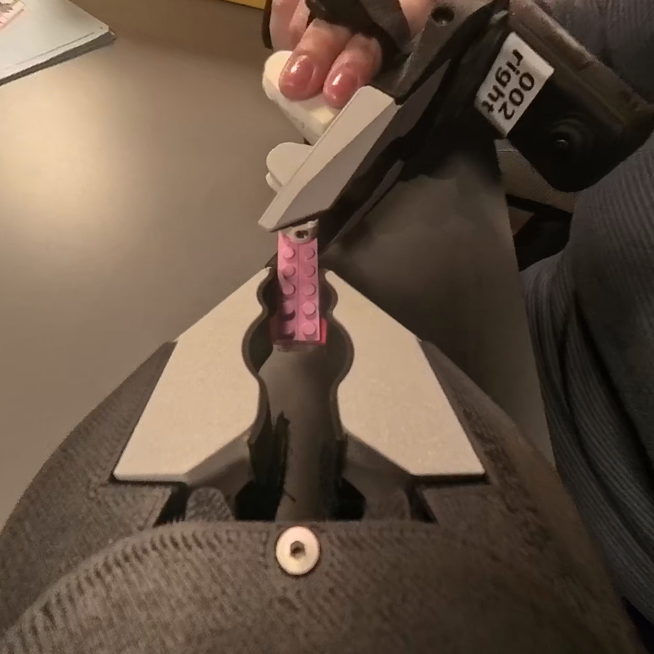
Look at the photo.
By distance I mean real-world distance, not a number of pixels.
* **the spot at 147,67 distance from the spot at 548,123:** 0.25 m
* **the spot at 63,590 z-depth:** 0.05 m
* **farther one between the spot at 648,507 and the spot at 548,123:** the spot at 648,507
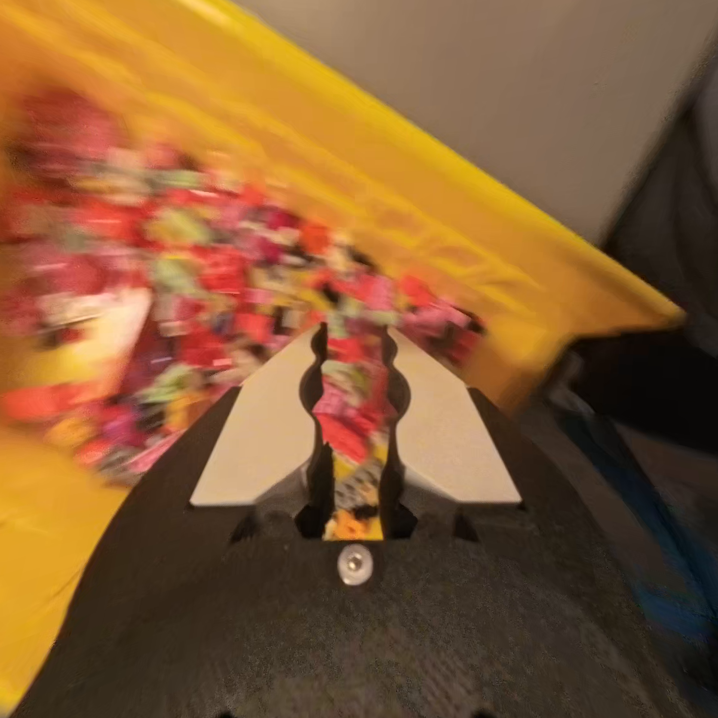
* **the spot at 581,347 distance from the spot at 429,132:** 0.27 m
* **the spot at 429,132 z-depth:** 0.17 m
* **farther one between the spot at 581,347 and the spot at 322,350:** the spot at 581,347
